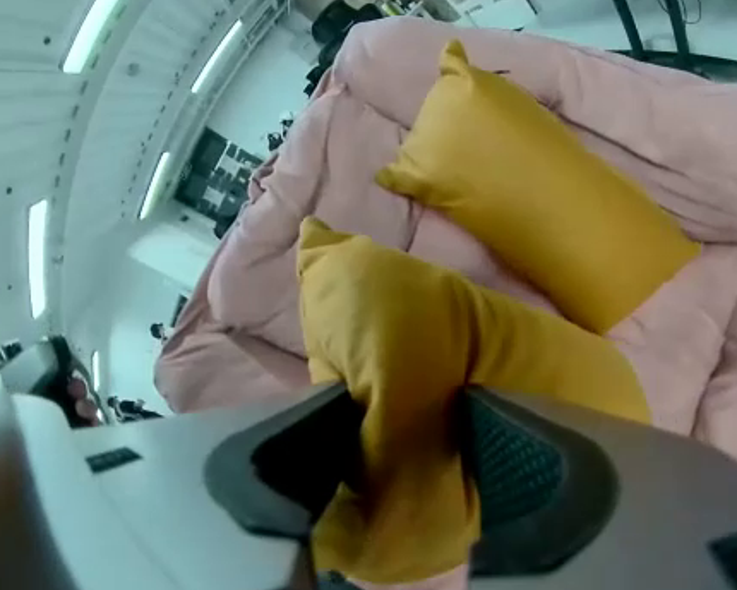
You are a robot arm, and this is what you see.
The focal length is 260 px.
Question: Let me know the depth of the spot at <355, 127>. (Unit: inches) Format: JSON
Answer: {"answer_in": 12.0}

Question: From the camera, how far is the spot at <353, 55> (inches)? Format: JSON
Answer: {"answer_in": 11.4}

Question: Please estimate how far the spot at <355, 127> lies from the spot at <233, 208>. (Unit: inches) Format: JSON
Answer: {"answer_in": 224.3}

